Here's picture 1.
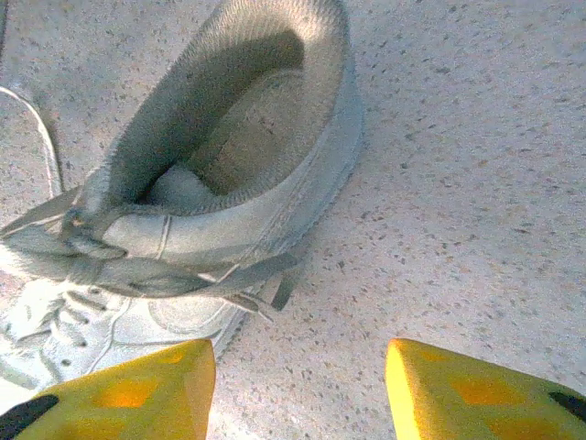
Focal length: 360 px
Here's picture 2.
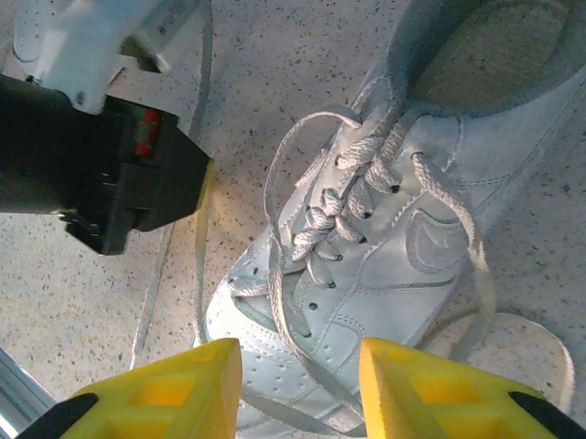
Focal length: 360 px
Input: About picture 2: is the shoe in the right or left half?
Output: right
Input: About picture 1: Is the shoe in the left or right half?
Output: left
